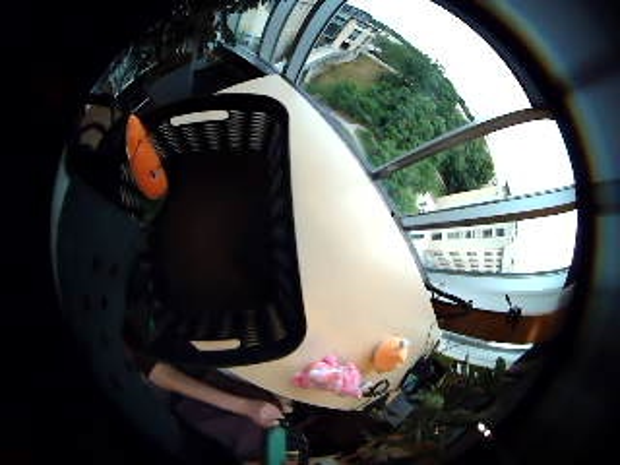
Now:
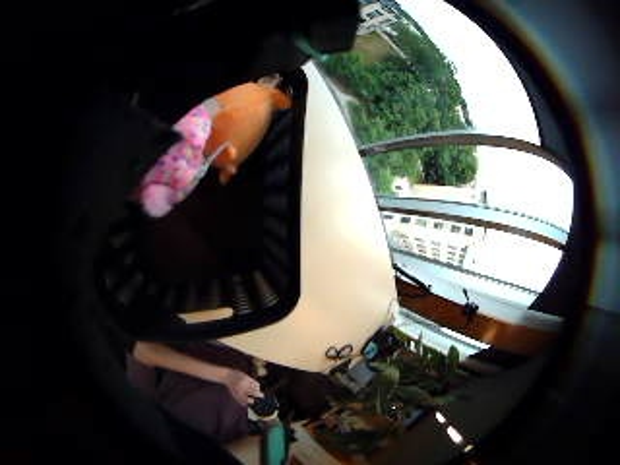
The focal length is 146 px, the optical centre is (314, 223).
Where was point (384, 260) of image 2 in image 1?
[416, 282]
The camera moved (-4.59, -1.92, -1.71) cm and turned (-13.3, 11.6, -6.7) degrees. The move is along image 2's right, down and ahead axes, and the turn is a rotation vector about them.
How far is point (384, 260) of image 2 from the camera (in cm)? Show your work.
Match in image 1: (416, 282)
Lens distortion: too large to triangulate
Depth by eye ≈ 62.1 cm
